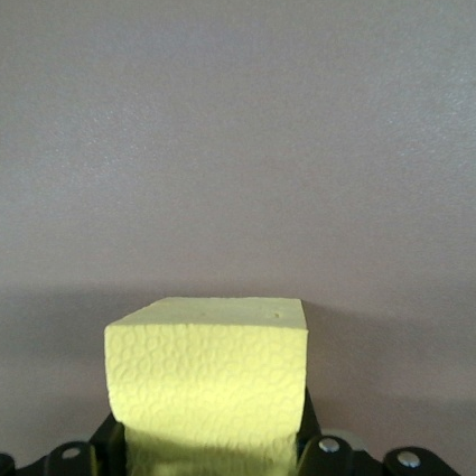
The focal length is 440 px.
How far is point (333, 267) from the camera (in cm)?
17.7
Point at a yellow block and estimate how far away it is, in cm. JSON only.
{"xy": [206, 371], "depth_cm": 11.8}
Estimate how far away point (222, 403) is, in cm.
11.7
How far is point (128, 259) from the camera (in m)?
0.192
